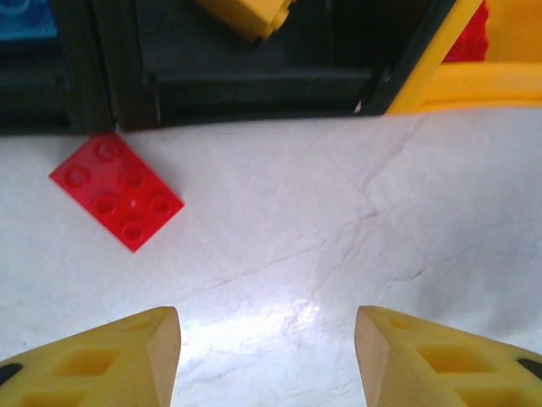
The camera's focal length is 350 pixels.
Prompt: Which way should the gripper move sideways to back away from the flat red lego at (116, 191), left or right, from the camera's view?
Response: right

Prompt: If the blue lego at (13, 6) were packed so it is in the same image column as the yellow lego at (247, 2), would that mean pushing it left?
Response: no

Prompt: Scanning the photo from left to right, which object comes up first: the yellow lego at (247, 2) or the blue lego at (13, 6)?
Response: the blue lego

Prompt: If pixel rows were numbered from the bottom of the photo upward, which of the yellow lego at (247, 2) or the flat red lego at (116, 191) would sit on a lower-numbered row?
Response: the flat red lego

